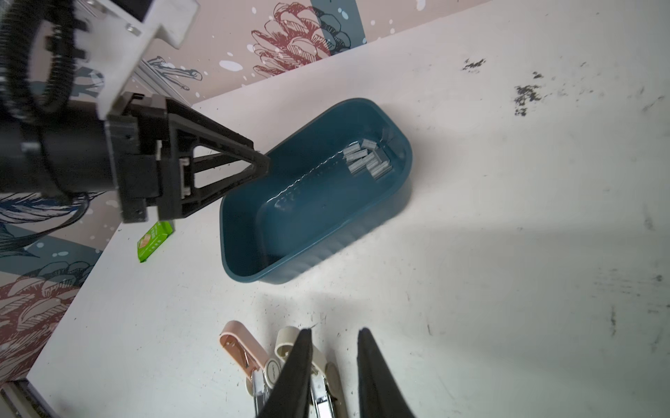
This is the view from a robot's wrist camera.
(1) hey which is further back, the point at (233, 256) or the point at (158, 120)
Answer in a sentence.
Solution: Of the point at (233, 256) and the point at (158, 120), the more remote from the camera is the point at (233, 256).
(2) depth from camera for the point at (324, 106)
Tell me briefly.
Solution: The depth of the point at (324, 106) is 441mm.
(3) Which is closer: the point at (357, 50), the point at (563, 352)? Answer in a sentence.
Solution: Between the point at (357, 50) and the point at (563, 352), the one that comes first in depth is the point at (563, 352).
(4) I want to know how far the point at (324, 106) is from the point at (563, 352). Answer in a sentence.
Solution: The Euclidean distance from the point at (324, 106) to the point at (563, 352) measures 428mm.
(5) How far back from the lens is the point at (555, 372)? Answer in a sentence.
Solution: Seen from the camera, the point at (555, 372) lies at a depth of 171mm.
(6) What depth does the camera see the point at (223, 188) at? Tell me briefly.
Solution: From the lens, the point at (223, 188) is about 192mm away.
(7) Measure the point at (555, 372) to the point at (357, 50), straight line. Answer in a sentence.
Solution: A straight line from the point at (555, 372) to the point at (357, 50) would be 531mm long.
